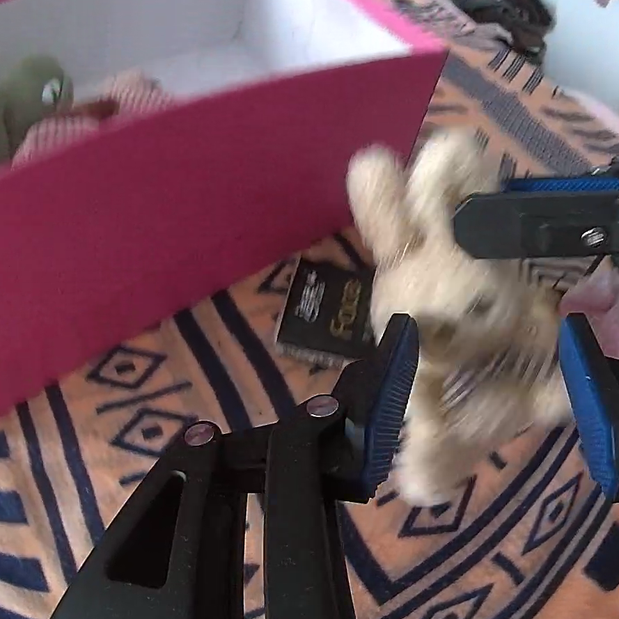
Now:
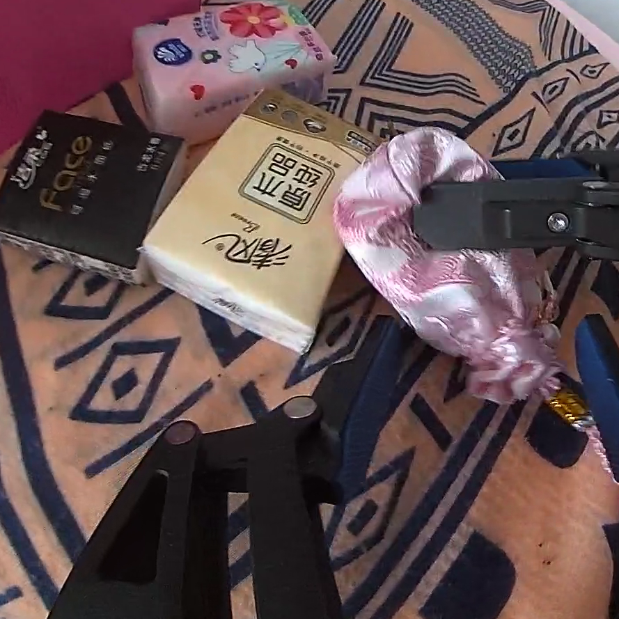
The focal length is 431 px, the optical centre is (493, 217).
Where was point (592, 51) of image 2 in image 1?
out of view
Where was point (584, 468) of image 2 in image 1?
out of view
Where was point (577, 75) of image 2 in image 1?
out of view
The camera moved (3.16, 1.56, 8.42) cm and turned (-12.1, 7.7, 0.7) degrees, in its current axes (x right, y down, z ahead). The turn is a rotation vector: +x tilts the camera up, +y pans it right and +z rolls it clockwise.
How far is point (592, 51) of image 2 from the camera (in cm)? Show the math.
Match in image 1: out of view, so can't triangulate
Estimated depth ≈ 32.8 cm
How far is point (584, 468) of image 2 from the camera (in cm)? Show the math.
Match in image 1: out of view, so can't triangulate
Estimated depth ≈ 12.5 cm
